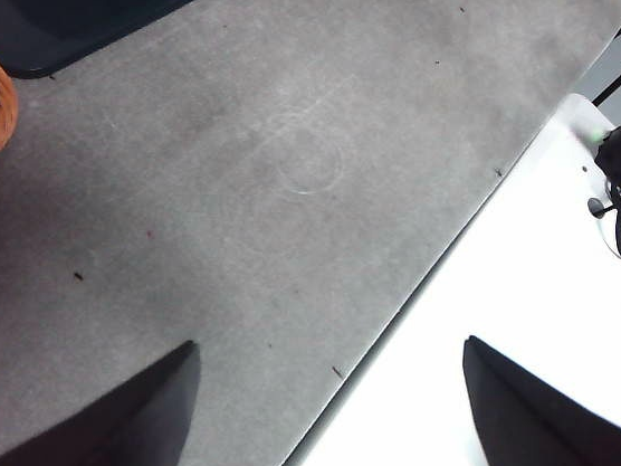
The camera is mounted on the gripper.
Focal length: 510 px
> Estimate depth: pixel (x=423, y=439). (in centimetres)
32.2 cm.
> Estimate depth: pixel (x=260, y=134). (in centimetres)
34.8 cm.
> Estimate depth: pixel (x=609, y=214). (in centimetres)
44.8 cm.
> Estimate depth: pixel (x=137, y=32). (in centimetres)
33.8 cm.
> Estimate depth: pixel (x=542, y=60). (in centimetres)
48.3 cm.
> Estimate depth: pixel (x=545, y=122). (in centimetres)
45.8 cm.
